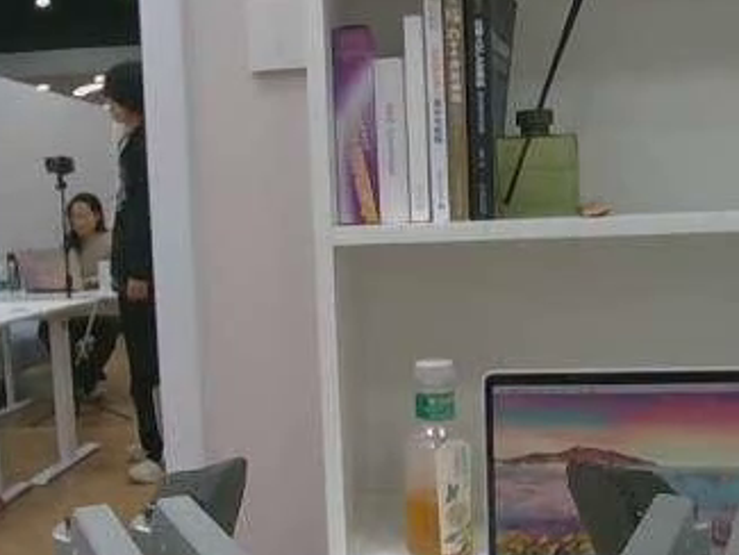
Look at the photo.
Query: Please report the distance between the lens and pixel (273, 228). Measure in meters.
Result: 1.136
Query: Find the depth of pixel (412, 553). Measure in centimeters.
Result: 91.4
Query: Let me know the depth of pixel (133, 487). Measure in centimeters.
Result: 355.8
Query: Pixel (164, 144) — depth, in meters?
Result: 1.118
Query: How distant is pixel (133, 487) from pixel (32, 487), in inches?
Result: 16.2
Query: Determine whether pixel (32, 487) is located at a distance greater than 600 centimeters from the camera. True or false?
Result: false
